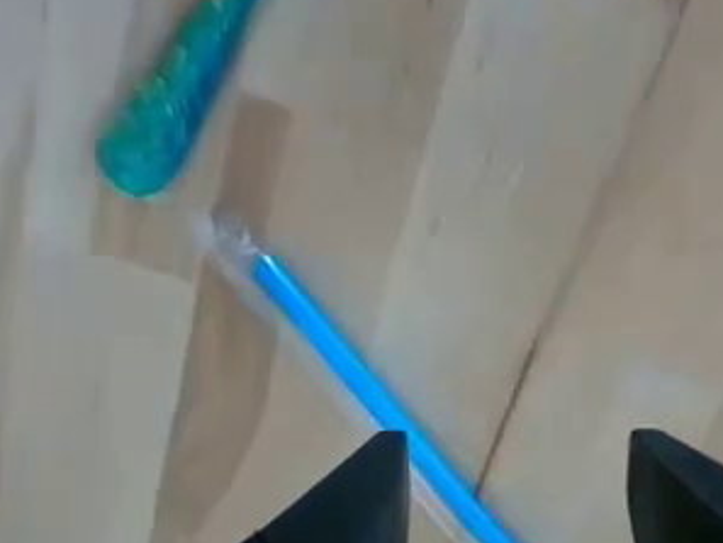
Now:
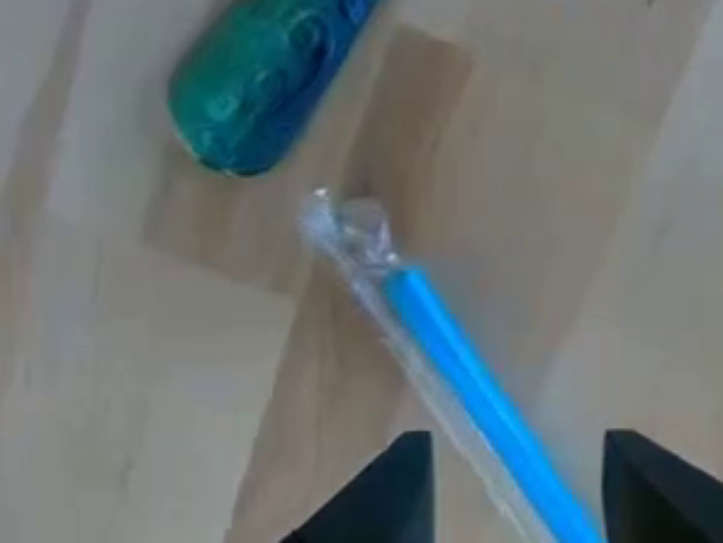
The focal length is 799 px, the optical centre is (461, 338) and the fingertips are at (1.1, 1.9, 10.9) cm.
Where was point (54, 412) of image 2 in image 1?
[42, 368]
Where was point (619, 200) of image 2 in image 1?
[403, 202]
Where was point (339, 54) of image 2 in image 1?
[204, 114]
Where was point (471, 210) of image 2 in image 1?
[303, 214]
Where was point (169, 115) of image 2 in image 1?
[97, 162]
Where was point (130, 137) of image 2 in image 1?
[74, 177]
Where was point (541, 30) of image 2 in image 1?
[335, 91]
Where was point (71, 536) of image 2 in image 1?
[62, 460]
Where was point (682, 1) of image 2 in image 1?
[427, 69]
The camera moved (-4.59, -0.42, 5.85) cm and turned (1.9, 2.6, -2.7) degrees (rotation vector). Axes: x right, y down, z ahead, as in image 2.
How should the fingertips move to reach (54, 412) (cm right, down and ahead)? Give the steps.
Match in image 1: (42, 368)
Lens distortion: small
With the camera's turn undone = (42, 368) rotated by (-1.9, -2.6, 2.7) degrees = (-8, 374)
Parallax in x = -8 - 54 = -62 px
Pixels from centre = -8 - 461 = -469 px
Depth = (focal length · move right - pixels from centre · move ahead) / parallax = (799 · (-4.59) - (-469) · 5.85) / (-62) = (-3667.41 - (-2743.65)) / (-62) = -923.76 / (-62) = 14.9 cm
Right of the camera = (x - centre x) · depth / focal length = (54 - 461) · 14.9 / 799 = -7.6 cm
Down from the camera = (y - centre y) · depth / focal length = (412 - 338) · 14.9 / 799 = 1.4 cm
From the fingertips = (right, down, depth) - fingertips = (-7.6, 1.4, 14.9) - (1.1, 1.9, 10.9) = (-8.7, -0.5, 4.0) cm
Between the fingers? no
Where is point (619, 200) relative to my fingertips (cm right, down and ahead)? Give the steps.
Match in image 1: (403, 202)
Lens distortion: small
With the camera's turn undone = (403, 202) rotated by (-1.9, -2.6, 2.7) degrees = (373, 225)
Parallax in x = 373 - 619 = -246 px
Pixels from centre = 373 - 461 = -88 px
Depth = (focal length · move right - pixels from centre · move ahead) / parallax = (799 · (-4.59) - (-88) · 5.85) / (-246) = (-3667.41 - (-514.8)) / (-246) = -3152.61 / (-246) = 12.8 cm
Right of the camera = (x - centre x) · depth / focal length = (619 - 461) · 12.8 / 799 = 2.5 cm
Down from the camera = (y - centre y) · depth / focal length = (200 - 338) · 12.8 / 799 = -2.2 cm
From the fingertips = (right, down, depth) - fingertips = (2.5, -2.2, 12.8) - (1.1, 1.9, 10.9) = (1.4, -4.1, 1.9) cm
Between the fingers? no
